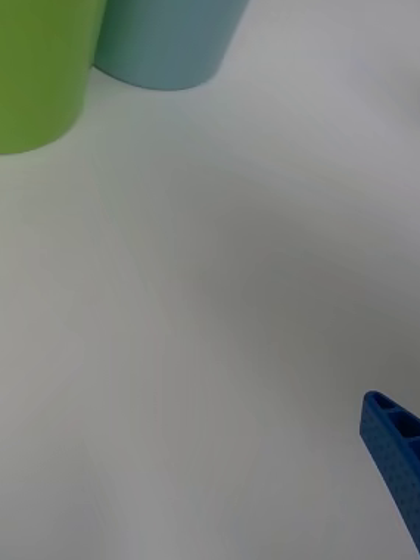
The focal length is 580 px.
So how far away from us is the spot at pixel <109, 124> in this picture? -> 0.451 meters
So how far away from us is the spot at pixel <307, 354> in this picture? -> 0.388 meters
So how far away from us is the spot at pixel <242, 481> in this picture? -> 0.330 meters
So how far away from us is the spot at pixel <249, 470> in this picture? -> 0.335 meters
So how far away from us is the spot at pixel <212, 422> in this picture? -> 0.342 meters
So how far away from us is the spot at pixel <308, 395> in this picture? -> 0.373 meters
